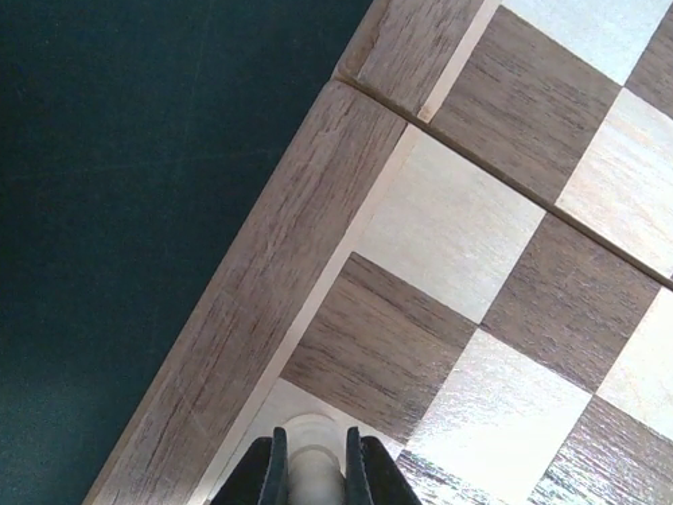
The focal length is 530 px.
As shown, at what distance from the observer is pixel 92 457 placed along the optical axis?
0.415 ft

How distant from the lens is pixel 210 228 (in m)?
0.128

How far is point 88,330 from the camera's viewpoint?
0.411 ft

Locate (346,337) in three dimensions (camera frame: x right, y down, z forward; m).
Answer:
(0.002, 0.017, 0.107)

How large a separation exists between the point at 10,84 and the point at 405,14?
9.1 centimetres

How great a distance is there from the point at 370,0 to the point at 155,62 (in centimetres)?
5.3

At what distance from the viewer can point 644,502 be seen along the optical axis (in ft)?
0.381

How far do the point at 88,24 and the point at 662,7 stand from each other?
0.125m

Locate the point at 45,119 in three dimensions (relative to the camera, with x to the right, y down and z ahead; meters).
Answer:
(-0.069, -0.031, 0.123)

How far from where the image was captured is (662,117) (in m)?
0.113

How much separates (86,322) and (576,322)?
11.2cm

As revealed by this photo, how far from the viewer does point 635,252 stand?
11.3 centimetres

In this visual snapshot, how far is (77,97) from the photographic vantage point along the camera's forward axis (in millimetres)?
123

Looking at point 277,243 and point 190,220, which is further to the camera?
point 190,220

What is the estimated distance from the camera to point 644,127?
112 millimetres

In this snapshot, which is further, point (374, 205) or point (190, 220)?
point (190, 220)

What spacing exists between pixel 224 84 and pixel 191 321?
5.8 centimetres

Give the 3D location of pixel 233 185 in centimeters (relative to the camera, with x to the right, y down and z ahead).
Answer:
(-2.5, -1.6, 12.8)

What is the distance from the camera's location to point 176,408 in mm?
104
